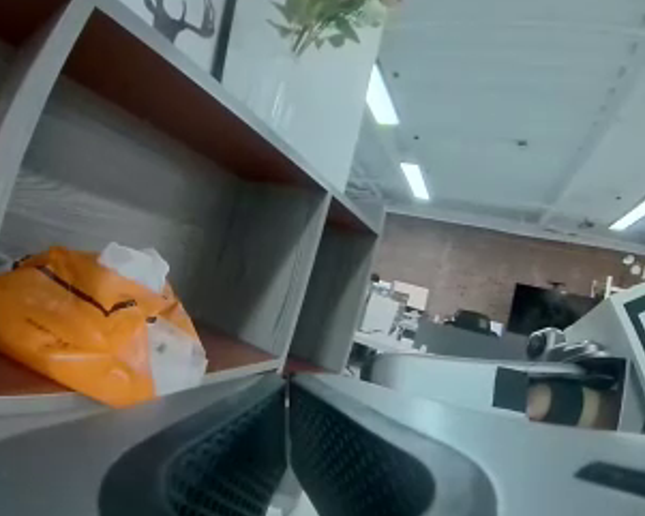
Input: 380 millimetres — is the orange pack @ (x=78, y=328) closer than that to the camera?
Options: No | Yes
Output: Yes
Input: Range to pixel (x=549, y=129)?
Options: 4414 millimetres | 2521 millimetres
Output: 2521 millimetres
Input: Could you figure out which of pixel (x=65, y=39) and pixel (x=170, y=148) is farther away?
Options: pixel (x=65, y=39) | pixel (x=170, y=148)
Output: pixel (x=170, y=148)
